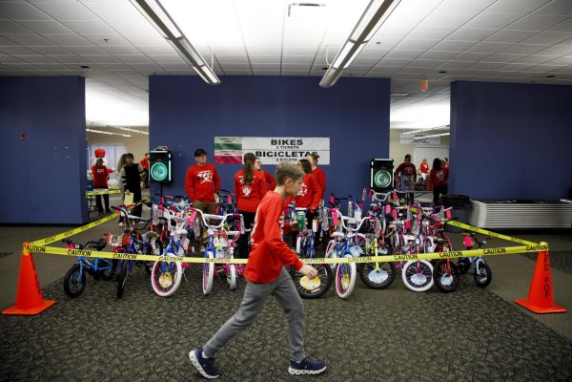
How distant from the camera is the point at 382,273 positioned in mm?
3969

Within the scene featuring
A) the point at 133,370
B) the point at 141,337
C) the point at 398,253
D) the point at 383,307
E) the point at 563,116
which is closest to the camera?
the point at 133,370

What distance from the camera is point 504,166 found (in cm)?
770

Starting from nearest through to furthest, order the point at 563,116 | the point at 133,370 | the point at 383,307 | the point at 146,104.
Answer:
the point at 133,370, the point at 383,307, the point at 563,116, the point at 146,104

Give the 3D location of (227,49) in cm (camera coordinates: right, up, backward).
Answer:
(-89, 215, -546)

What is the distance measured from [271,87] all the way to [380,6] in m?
4.64

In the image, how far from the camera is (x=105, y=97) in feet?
32.3

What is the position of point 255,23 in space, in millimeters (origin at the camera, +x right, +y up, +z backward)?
(-381, 2059, -4422)

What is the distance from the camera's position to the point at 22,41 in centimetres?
514

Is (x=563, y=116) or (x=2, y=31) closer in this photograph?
(x=2, y=31)

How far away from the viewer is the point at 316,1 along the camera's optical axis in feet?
12.4

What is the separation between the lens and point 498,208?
7.20 m

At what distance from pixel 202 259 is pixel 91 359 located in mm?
1213

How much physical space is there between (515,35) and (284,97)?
3967 mm

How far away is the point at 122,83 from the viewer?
8016 mm

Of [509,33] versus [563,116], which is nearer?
[509,33]

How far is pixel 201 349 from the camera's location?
7.50ft

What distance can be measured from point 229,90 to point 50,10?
3.50 m

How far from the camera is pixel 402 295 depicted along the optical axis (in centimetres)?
379

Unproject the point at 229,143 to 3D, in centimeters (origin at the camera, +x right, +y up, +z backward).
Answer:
(-115, 96, -729)

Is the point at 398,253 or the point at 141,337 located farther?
the point at 398,253

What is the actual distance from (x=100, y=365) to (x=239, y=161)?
5165mm

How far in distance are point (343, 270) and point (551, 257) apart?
390 cm
